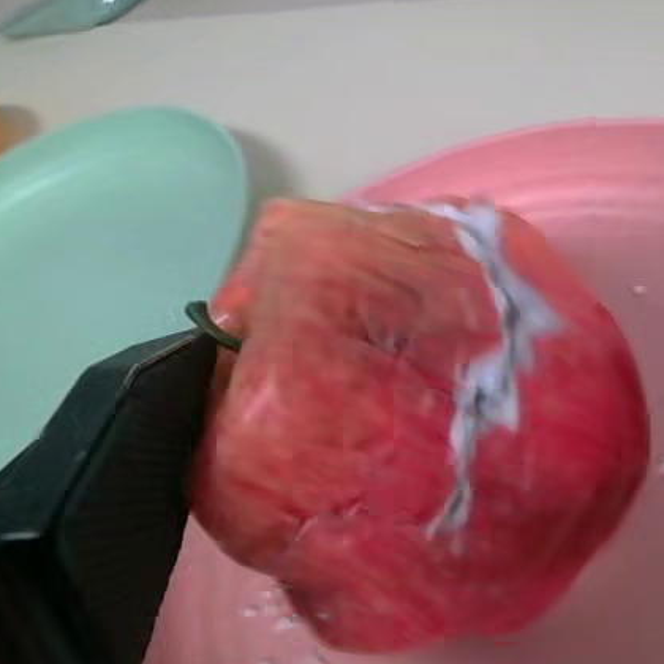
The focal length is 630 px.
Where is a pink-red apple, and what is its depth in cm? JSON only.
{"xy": [410, 456], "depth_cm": 8.2}
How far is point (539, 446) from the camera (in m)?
0.083
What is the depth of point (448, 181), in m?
0.188
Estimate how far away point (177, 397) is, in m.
0.080
